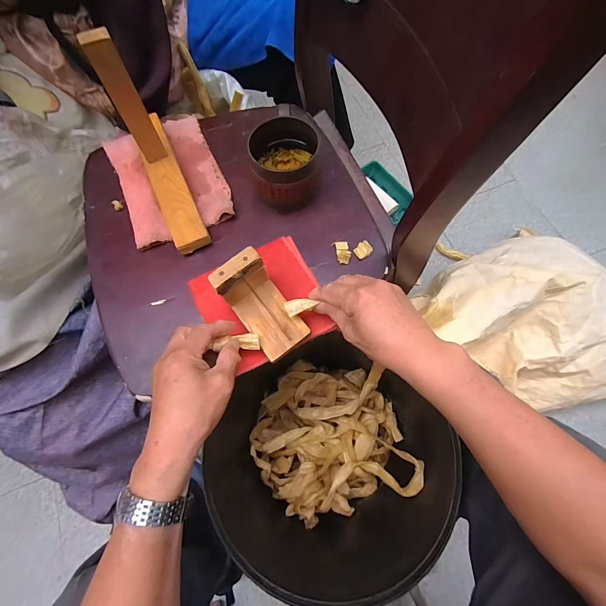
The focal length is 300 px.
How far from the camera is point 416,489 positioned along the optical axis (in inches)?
17.71

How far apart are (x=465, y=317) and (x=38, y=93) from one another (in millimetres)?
903

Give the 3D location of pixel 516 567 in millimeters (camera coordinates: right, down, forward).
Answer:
(201, 249, 287)

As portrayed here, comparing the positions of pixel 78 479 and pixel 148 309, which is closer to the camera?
pixel 148 309

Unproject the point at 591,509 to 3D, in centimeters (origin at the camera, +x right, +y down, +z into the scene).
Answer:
(20.3, 14.5, 21.4)

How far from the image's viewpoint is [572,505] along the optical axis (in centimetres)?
22.1

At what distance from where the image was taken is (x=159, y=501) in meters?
0.24

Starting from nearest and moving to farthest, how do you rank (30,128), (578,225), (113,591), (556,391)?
(113,591) → (30,128) → (556,391) → (578,225)

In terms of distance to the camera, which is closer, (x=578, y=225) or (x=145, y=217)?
(x=145, y=217)

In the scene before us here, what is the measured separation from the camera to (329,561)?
550 mm

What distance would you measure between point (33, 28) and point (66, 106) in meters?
0.12

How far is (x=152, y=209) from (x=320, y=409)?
0.44 m

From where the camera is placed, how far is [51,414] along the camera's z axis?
467 millimetres

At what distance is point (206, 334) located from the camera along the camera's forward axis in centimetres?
31.5

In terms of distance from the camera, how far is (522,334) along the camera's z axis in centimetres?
59.4

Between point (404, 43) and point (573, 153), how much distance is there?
103.9 centimetres

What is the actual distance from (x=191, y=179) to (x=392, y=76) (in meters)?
0.31

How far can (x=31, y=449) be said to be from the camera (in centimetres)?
45.0

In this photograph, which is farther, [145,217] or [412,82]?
[145,217]

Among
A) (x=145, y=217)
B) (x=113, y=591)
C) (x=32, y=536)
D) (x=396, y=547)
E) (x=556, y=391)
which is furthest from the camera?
(x=32, y=536)

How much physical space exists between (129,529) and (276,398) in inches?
15.42

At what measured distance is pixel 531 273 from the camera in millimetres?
522

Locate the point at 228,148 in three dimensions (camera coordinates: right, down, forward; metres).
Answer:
(-0.124, -0.258, 0.508)
